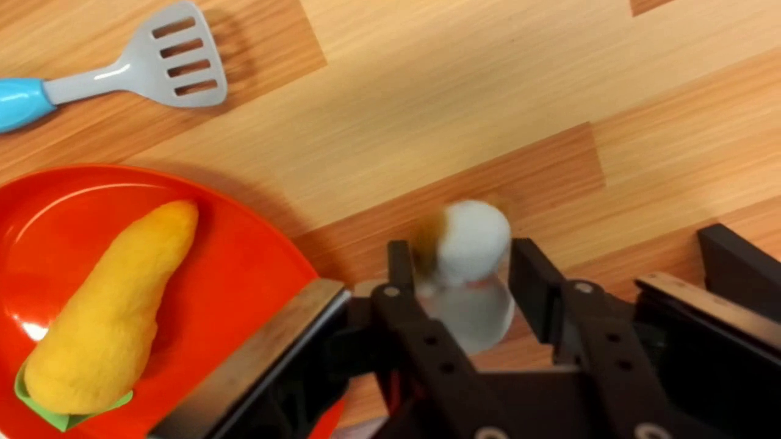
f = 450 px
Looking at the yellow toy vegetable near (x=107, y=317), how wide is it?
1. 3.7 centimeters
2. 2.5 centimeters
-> 1
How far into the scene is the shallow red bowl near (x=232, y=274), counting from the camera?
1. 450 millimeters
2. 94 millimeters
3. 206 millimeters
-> 3
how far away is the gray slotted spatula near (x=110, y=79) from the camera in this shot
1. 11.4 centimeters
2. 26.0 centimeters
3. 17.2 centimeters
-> 3
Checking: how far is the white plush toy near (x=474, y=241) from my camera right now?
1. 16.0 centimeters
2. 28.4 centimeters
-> 1
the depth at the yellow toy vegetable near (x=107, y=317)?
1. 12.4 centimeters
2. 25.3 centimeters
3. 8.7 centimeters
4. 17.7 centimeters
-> 4
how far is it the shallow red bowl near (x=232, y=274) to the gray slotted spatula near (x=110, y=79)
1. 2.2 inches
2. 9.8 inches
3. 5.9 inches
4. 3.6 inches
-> 4
